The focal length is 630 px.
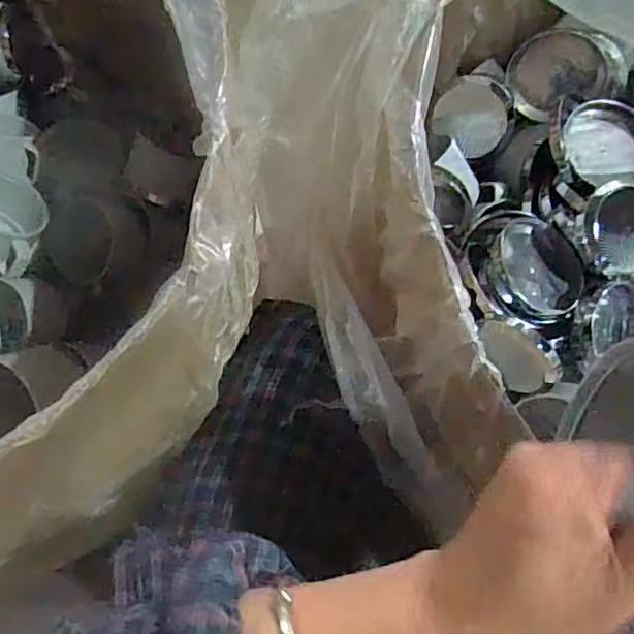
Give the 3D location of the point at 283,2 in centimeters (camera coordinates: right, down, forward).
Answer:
(-2.6, -24.1, 48.6)

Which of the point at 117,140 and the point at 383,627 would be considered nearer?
the point at 383,627

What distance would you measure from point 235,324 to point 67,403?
0.507 ft

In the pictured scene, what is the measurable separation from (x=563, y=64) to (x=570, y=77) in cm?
1.4

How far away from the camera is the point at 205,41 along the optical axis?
0.445 m

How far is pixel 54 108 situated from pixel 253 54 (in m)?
0.409

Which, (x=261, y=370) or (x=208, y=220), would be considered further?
(x=261, y=370)

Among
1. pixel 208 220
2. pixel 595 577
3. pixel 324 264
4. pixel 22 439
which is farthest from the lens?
pixel 324 264

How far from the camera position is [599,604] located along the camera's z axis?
0.221 m

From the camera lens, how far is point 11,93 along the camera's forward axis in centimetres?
74.4

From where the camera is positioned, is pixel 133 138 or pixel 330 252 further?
pixel 133 138

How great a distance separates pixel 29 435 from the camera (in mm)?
341

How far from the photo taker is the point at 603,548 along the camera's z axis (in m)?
0.220

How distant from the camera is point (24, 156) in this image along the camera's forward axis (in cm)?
67.5

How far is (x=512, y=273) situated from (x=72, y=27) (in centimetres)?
60.4

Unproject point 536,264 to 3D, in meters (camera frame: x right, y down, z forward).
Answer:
(0.187, -0.044, 0.542)

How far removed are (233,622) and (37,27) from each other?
0.745 m

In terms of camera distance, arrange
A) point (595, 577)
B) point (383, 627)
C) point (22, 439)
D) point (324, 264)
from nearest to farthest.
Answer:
point (595, 577) → point (383, 627) → point (22, 439) → point (324, 264)

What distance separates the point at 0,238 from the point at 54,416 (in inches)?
15.25

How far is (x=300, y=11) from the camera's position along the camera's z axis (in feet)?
1.605

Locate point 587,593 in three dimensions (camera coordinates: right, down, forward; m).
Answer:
(0.094, 0.096, 0.221)

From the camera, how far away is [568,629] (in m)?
0.227

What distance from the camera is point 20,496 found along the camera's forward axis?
0.373 metres
